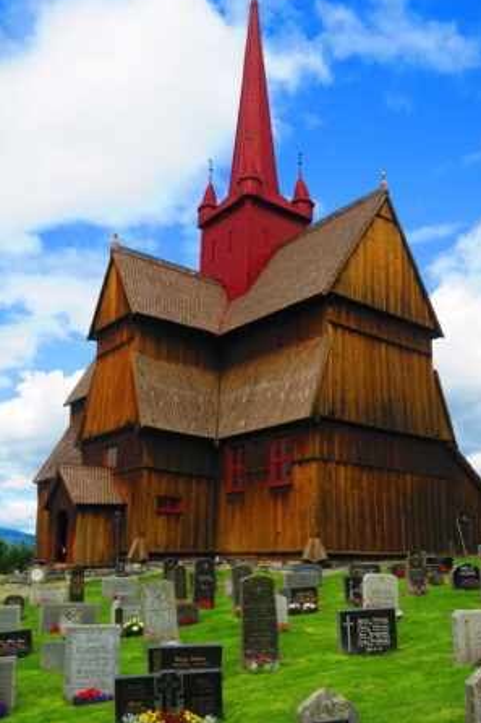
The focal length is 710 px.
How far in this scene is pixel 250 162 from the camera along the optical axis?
3777 centimetres

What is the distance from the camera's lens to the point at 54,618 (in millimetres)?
16310

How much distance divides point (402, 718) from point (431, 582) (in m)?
12.7

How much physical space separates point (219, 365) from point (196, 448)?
14.9 feet

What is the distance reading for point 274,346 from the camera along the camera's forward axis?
29459 millimetres

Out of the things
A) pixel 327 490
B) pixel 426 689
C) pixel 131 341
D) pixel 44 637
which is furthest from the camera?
pixel 131 341

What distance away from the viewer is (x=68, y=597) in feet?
71.4

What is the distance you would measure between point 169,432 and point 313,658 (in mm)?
17709

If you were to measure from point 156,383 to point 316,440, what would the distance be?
777cm

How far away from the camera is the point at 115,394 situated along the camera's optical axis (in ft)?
100

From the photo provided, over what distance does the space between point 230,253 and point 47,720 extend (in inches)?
1167

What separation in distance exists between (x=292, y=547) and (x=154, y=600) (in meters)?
12.0

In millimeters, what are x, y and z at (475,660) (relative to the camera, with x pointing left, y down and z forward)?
(-3306, 4204, 9847)

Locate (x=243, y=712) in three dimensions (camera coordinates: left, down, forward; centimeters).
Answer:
(-4, 446, 882)

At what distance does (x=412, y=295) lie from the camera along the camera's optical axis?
3064cm

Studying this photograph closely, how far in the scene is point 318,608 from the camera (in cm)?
1662

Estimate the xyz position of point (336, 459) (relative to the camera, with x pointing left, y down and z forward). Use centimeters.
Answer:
(-347, 357, 2574)

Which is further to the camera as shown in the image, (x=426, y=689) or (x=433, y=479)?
(x=433, y=479)

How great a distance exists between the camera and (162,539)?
27826 millimetres

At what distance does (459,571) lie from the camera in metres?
18.1

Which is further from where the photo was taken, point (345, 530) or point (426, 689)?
point (345, 530)

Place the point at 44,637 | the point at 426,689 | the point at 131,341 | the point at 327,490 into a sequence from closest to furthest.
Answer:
the point at 426,689, the point at 44,637, the point at 327,490, the point at 131,341

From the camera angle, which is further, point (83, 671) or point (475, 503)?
point (475, 503)
